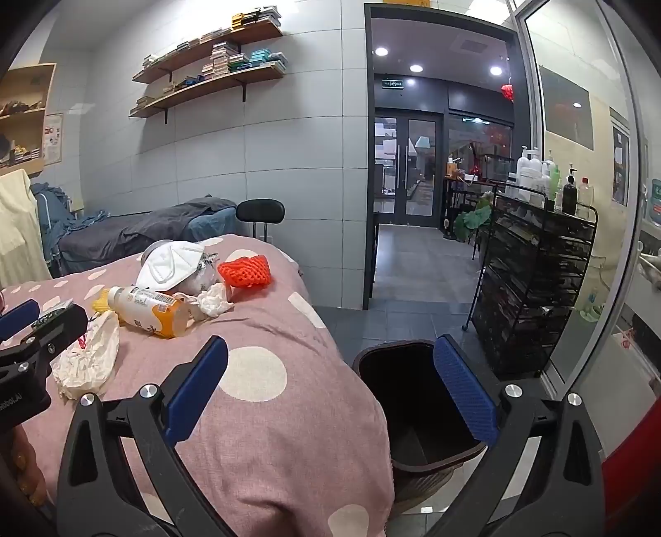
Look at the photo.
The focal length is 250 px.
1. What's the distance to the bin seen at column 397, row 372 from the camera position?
544 millimetres
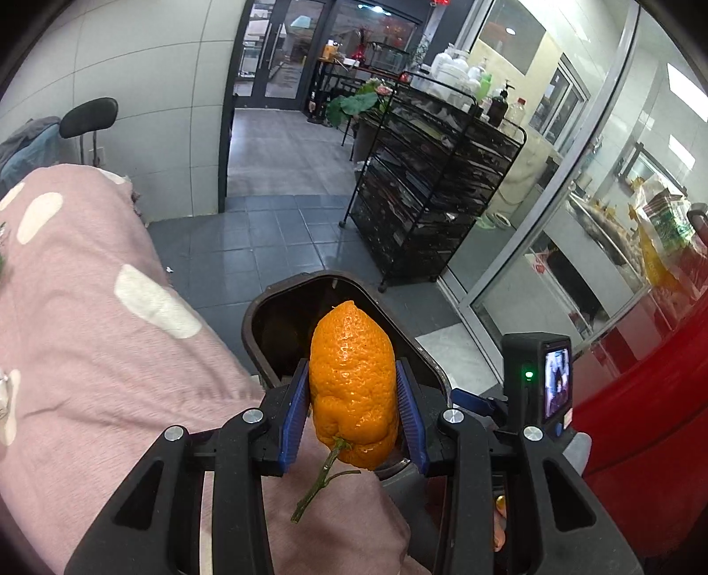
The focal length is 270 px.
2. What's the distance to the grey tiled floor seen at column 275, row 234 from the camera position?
1252 millimetres
